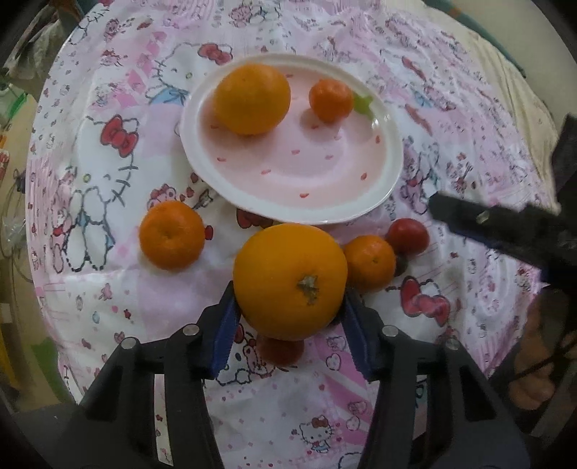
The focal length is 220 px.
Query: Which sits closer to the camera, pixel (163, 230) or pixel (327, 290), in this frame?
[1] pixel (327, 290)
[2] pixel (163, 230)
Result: 1
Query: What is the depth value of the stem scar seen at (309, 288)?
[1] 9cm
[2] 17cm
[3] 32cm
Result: 1
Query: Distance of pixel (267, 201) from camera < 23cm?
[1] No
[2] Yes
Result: 2
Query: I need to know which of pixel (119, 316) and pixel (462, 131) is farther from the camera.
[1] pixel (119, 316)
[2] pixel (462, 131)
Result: 2
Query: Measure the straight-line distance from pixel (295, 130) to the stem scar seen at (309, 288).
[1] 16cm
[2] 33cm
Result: 1
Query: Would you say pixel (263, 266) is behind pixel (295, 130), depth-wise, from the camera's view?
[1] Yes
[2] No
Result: 2
